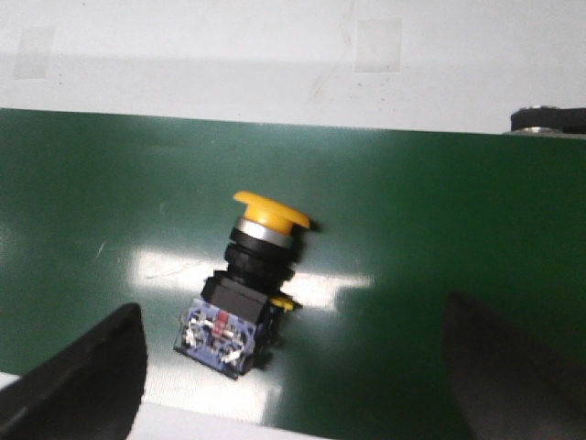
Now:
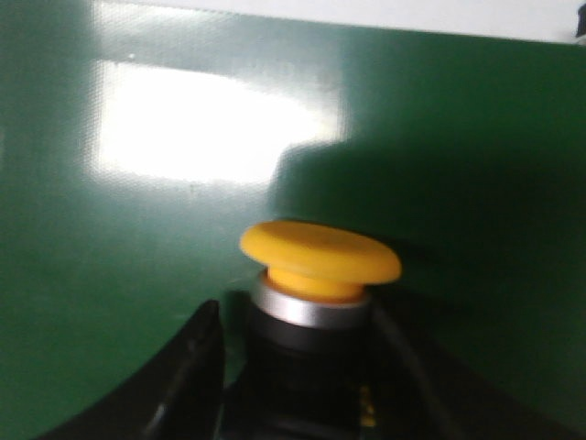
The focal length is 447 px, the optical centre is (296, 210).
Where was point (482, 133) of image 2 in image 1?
[444, 183]
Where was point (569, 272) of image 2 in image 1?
[502, 257]
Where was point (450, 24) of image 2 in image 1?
[422, 130]
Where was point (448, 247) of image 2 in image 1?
[432, 246]
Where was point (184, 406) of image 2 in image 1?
on the gripper
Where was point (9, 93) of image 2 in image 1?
[190, 175]
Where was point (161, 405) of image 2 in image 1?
on the gripper
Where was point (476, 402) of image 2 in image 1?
on the gripper
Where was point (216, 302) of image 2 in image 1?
on the gripper
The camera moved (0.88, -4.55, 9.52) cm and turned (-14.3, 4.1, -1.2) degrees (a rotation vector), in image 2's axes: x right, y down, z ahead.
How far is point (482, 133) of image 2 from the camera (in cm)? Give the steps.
In image 1: (444, 183)
Lens distortion: small
Without the rotation = (444, 183) rotated by (14.3, -4.1, 1.2) degrees = (417, 72)
Parallax in x = 417 - 482 = -65 px
Pixels from centre = 417 - 296 = 121 px
Depth = (focal length * move right - pixels from centre * move ahead) / parallax = (447 * 0.88 - 121 * 9.52) / (-65) = (393.36 - 1151.92) / (-65) = -758.56 / (-65) = 11.7 cm
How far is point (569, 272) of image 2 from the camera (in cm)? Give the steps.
In image 1: (502, 257)
Lens distortion: small
Without the rotation = (502, 257) rotated by (14.3, -4.1, 1.2) degrees = (465, 149)
Parallax in y = 149 - 272 = -123 px
Pixels from centre = 149 - 210 = -61 px
Depth = (focal length * move down - pixels from centre * move ahead) / parallax = (447 * (-4.55) - (-61) * 9.52) / (-123) = (-2033.85 - (-580.72)) / (-123) = -1453.13 / (-123) = 11.8 cm
